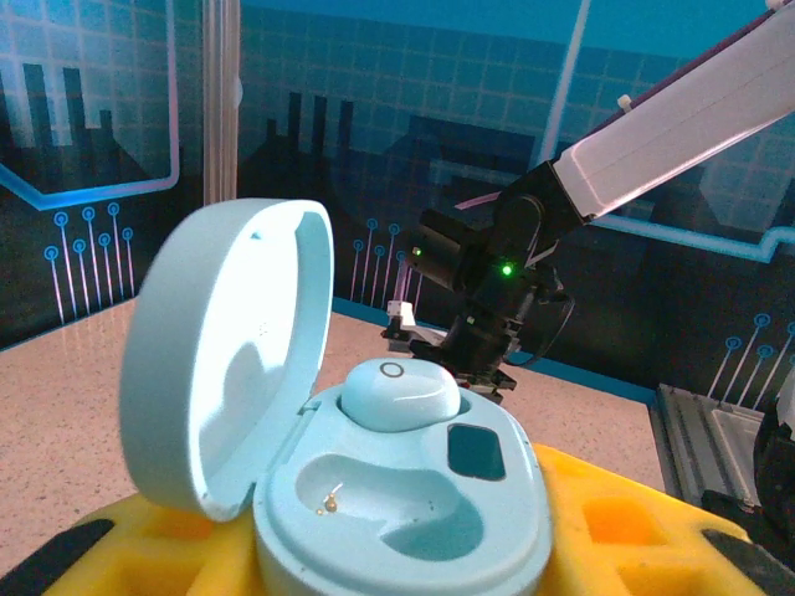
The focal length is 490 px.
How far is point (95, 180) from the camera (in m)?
0.611
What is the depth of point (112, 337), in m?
0.585
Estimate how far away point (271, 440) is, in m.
0.093
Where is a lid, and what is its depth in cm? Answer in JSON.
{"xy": [230, 323], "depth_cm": 9.0}
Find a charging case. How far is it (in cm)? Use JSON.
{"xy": [437, 508], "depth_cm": 7.4}
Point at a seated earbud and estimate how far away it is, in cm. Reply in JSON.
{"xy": [390, 394], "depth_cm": 9.1}
